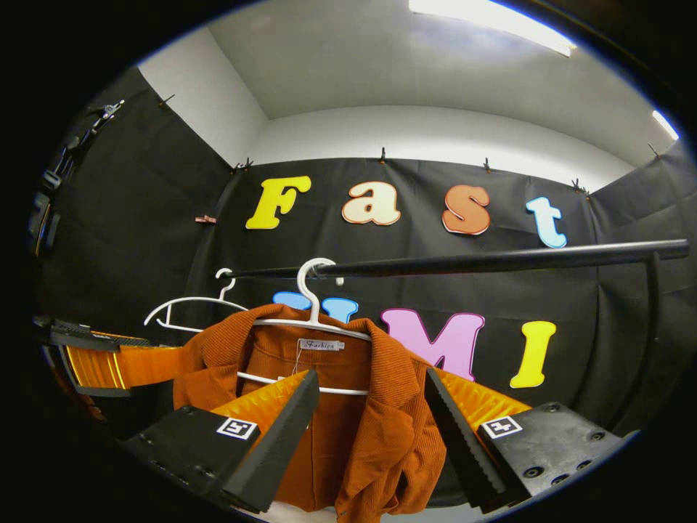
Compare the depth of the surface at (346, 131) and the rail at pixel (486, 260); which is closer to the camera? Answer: the rail at pixel (486, 260)
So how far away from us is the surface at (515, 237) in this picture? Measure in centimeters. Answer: approximately 71.3 centimeters
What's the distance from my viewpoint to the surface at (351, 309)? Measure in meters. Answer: approximately 0.758 meters
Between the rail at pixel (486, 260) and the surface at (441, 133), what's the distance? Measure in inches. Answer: approximately 72.0 inches
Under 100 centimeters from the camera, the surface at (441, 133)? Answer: no
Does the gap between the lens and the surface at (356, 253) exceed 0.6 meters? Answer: yes
